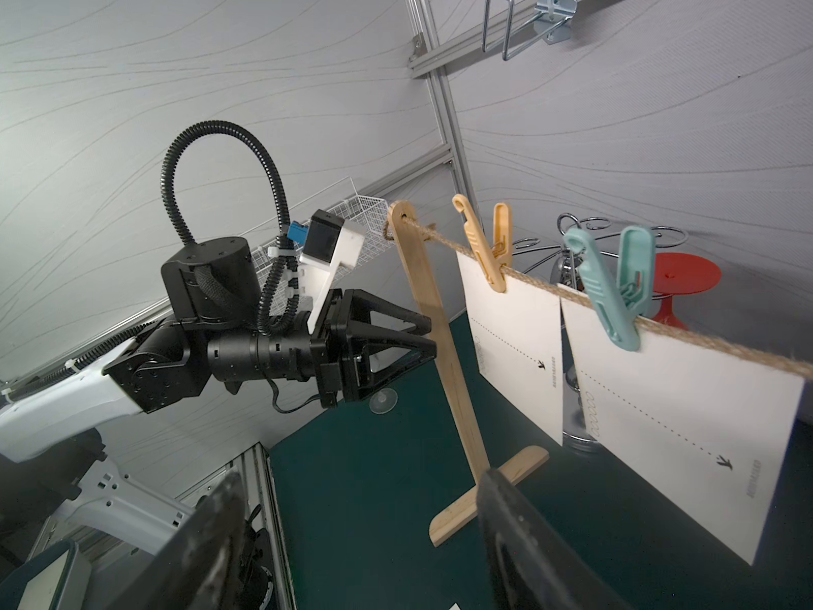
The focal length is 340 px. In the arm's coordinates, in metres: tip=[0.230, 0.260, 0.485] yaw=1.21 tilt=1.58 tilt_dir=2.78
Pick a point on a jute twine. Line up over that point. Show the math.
Jute twine: pixel (693, 337)
Going straight down, the gripper lands: below the image
Offset right in the image ≈ 0.155 m
Offset up in the image ≈ 0.084 m
Image right, in the arm's axes = (cos(yaw), sin(yaw)) = (cos(1.21), sin(1.21)) = (0.353, 0.936)
Image up, in the arm's axes = (-sin(yaw), cos(yaw)) = (-0.936, 0.353)
Move = offset right × image right + offset up × image up = 0.155 × (0.353, 0.936) + 0.084 × (-0.936, 0.353) = (-0.024, 0.175) m
Goal = tip + move = (0.230, 0.260) + (-0.024, 0.175) = (0.206, 0.435) m
Length of the move = √((-0.024)² + 0.175²) = 0.177 m
Lined up already (within 0.02 m)? 0.177 ≥ 0.02, so no
